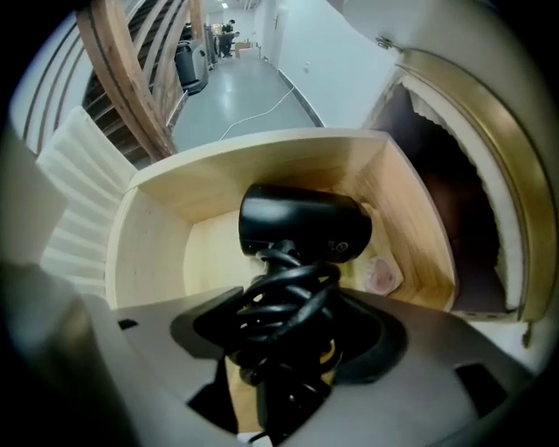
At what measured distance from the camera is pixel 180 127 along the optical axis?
2.830ft

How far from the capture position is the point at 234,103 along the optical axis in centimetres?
102.2

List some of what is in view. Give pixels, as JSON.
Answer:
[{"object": "hair dryer", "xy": [301, 223]}]

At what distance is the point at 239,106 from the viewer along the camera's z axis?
1.013 m

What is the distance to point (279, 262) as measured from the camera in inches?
4.04
